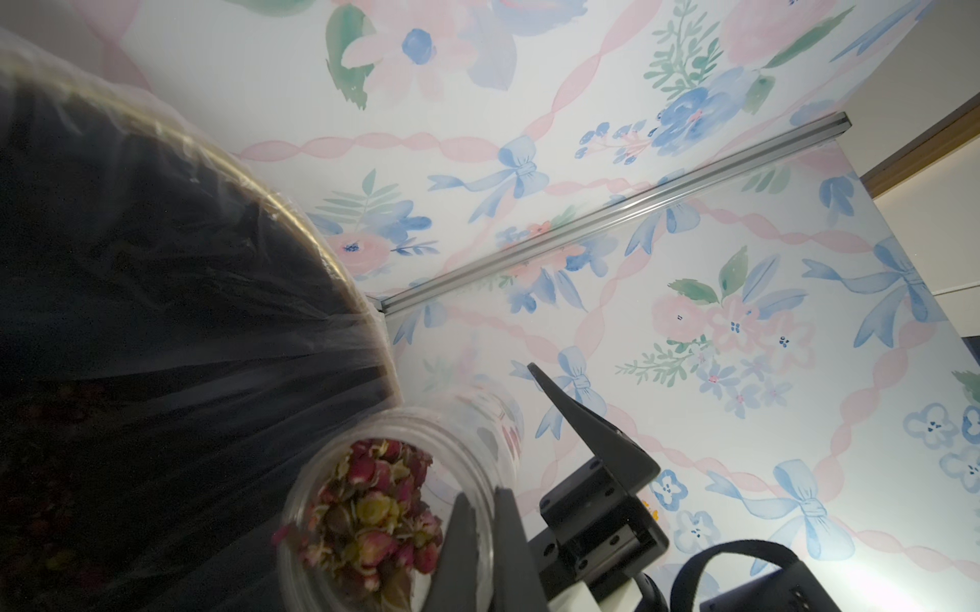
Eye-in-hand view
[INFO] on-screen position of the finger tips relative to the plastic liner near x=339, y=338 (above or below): below
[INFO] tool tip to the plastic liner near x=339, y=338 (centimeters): 13.9
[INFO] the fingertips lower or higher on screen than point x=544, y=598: higher
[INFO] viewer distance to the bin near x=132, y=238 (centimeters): 15.0
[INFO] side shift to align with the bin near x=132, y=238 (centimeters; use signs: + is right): -15.4
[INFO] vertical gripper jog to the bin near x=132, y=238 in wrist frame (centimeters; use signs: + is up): +4.7
